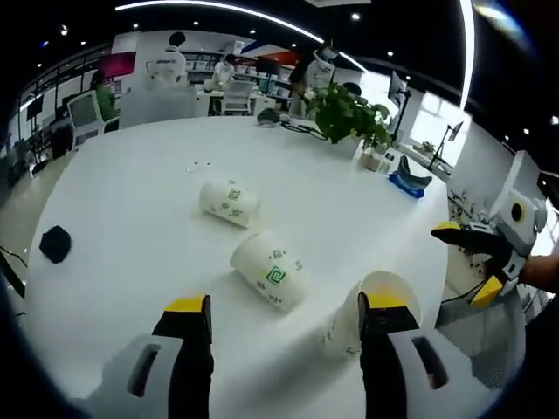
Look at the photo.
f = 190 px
ok so the spot at pixel (301, 75) and the spot at pixel (356, 196), which one is further away from the camera in this shot
Format: JSON
Answer: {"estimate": "spot at pixel (301, 75)"}
What's the as-the-crow-flies distance from the spot at pixel (385, 99) to the spot at pixel (300, 342) (cm)? No need to be exact. Format: JSON
Answer: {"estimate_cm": 604}
Looking at this photo, what's the depth of the spot at pixel (273, 215) (cm)? No need to be exact. Format: JSON
Answer: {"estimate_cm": 34}
